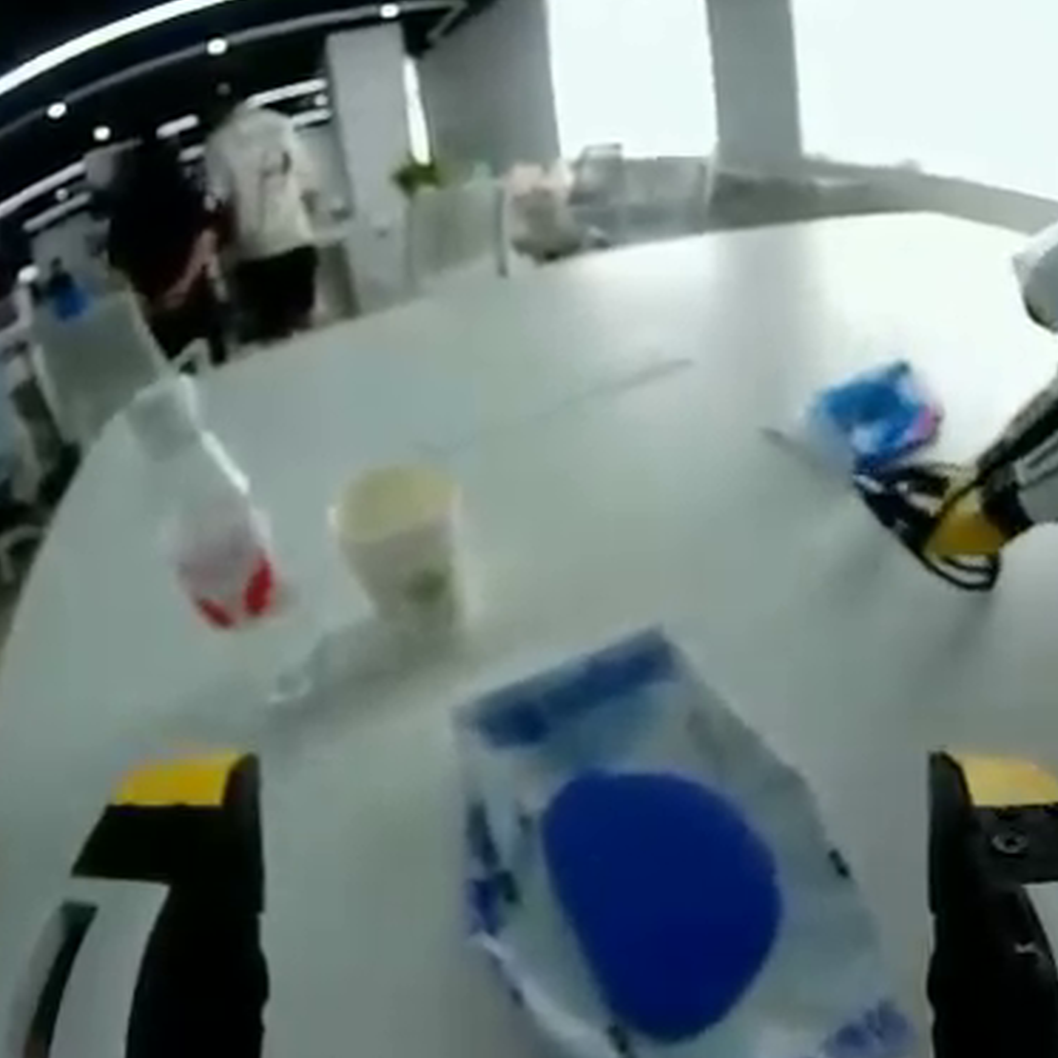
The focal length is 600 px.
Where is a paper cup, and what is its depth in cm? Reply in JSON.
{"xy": [391, 513], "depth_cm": 30.6}
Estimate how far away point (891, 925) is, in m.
0.16
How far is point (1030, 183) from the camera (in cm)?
149.6
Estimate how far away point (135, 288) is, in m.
1.79
